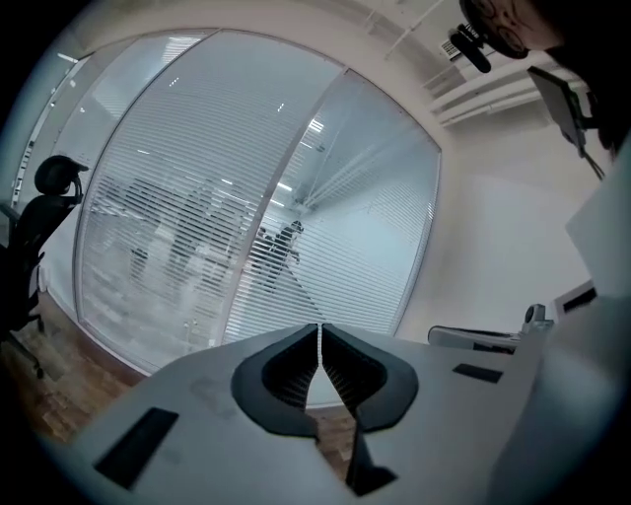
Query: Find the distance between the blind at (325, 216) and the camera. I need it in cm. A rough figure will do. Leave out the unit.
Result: 71
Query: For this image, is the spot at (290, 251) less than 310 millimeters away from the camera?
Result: No
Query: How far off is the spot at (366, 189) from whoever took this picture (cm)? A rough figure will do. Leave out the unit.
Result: 77
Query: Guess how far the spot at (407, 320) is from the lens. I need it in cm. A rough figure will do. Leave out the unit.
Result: 98
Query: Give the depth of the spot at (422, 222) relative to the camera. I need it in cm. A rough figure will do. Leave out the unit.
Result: 96
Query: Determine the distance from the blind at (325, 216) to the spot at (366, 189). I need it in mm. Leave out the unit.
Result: 296
